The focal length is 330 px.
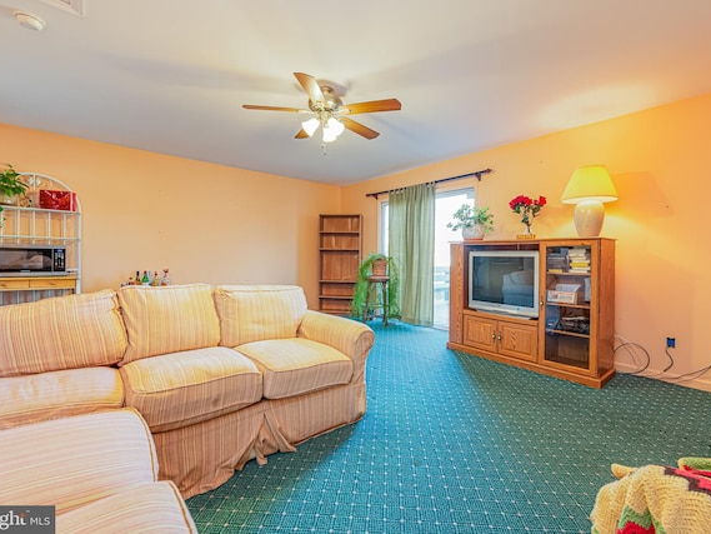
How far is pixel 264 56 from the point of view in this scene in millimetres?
2211

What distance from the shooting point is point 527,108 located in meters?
2.80

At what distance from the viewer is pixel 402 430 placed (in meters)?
2.01

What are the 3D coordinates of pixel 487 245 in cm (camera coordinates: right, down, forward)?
(146, -23, 353)

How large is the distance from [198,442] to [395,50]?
2.49 meters

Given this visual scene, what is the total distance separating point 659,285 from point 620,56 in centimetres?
190

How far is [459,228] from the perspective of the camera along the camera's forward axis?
3.81 m

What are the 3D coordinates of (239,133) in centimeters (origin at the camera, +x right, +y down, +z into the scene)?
(-124, -144, 358)

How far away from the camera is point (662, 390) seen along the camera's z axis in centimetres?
251

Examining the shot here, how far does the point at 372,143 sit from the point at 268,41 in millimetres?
1866

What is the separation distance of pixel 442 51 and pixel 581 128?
76.8 inches

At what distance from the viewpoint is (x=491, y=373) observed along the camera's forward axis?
2.96 meters

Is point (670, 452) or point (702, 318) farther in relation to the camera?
point (702, 318)

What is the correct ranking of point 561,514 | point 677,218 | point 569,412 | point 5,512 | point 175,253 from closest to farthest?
point 5,512, point 561,514, point 569,412, point 677,218, point 175,253

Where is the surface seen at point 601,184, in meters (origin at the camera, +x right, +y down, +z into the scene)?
(2.10, -0.70, 2.70)

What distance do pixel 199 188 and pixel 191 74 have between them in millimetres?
2472

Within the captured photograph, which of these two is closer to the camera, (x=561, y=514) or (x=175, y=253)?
(x=561, y=514)

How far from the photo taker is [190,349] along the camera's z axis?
2.06m

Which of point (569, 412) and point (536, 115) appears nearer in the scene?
point (569, 412)

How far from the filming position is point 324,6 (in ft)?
5.81

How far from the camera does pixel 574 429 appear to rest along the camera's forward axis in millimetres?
1983

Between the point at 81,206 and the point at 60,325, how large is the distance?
2877 mm

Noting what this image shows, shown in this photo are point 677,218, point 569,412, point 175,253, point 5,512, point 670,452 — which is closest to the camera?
point 5,512
